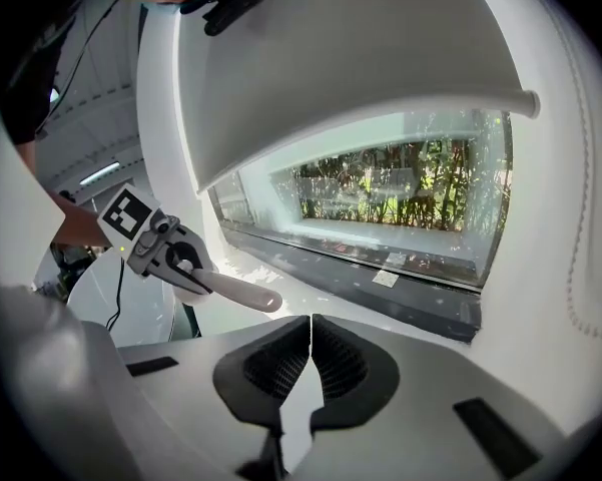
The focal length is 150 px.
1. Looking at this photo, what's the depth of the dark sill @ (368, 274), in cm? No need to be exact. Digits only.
30
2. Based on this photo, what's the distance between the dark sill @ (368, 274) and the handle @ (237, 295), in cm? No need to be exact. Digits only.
26
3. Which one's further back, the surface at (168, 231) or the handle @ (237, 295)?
surface at (168, 231)
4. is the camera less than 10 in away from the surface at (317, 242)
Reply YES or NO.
NO.
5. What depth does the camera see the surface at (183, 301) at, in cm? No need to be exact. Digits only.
21
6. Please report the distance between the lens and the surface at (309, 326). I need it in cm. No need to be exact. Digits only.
10
